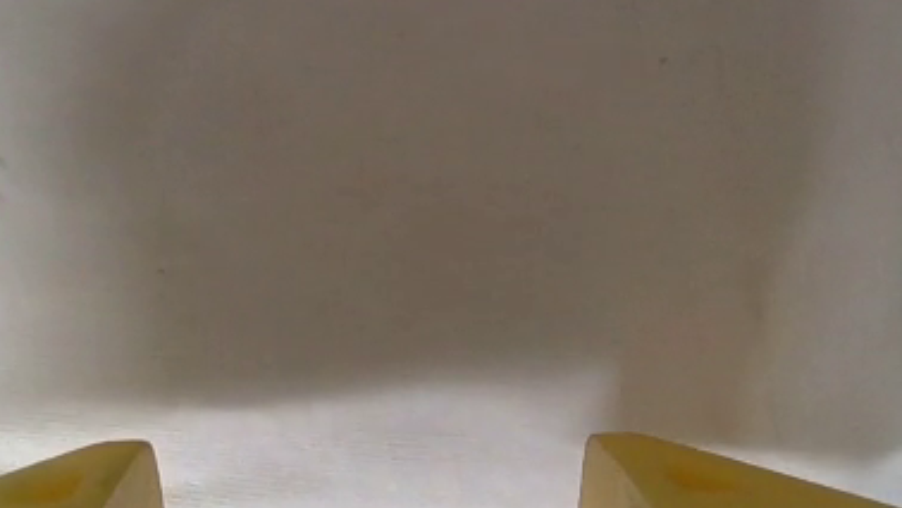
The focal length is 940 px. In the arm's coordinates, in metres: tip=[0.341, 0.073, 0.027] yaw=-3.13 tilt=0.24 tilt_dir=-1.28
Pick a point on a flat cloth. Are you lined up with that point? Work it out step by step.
Flat cloth: pixel (425, 79)
Where the gripper would land: (378, 407)
Error right in the picture ≈ 0.005 m
Error up in the picture ≈ 0.039 m
Picture right, in the arm's axes = (cos(yaw), sin(yaw)) = (cos(-3.13), sin(-3.13)) = (-1.000, -0.012)
Picture up, in the arm's axes = (-sin(yaw), cos(yaw)) = (0.012, -1.000)
Move = error right × picture right + error up × picture up = 0.005 × (-1.000, -0.012) + 0.039 × (0.012, -1.000) = (-0.005, -0.039) m
Goal = tip + move = (0.341, 0.073) + (-0.005, -0.039) = (0.336, 0.034) m
Length of the move = √((-0.005)² + (-0.039)²) = 0.039 m
Lined up (within 0.02 m)? 0.039 ≥ 0.02, so no
